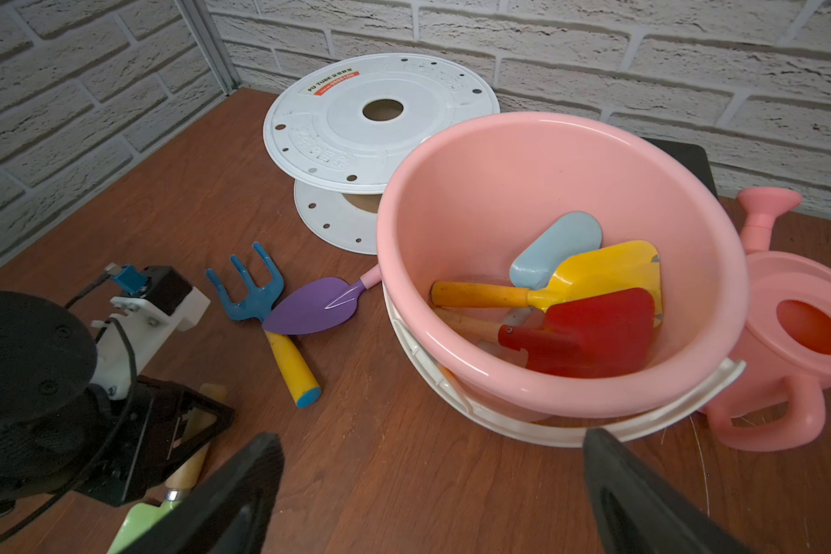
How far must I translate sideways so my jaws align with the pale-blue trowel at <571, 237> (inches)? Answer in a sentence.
It's 5.0 inches to the right.
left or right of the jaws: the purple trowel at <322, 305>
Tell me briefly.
Left, no doubt.
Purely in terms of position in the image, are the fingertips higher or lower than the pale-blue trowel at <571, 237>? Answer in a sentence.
The fingertips are lower in the image.
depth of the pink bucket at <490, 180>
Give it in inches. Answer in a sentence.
The pink bucket sits about 11.3 inches away.
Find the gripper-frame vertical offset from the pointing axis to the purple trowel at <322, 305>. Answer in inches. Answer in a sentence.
The gripper's vertical error to the purple trowel at <322, 305>, expressed in its own frame, is 4.4 inches down.
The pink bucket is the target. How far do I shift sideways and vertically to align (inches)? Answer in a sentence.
Adjust 2.0 inches to the right and 1.1 inches up.
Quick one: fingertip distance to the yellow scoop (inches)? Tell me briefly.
Something like 8.4 inches.
